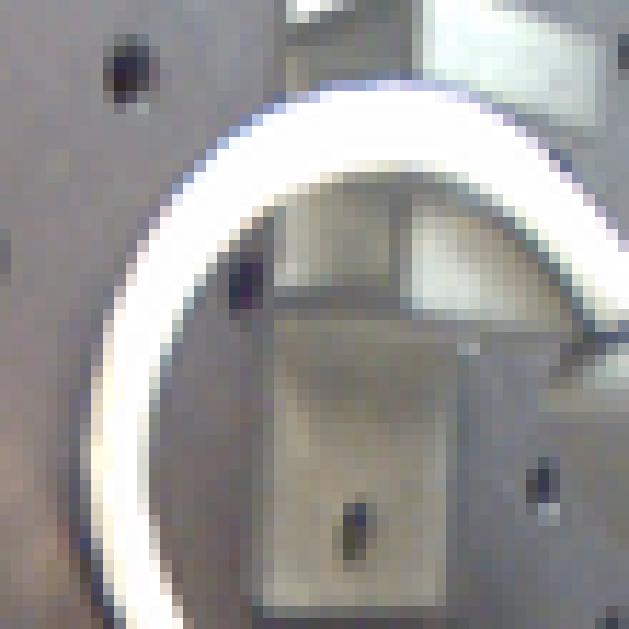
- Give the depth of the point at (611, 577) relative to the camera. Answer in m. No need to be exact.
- It's 0.18 m away.
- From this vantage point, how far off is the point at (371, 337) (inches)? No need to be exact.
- It's about 6 in away.
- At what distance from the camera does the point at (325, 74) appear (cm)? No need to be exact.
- I'd say 14 cm.
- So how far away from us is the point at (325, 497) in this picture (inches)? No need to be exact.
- The point at (325, 497) sits about 6 in away.
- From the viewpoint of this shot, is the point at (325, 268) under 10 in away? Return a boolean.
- true
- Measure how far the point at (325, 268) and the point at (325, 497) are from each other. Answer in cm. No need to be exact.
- ~2 cm
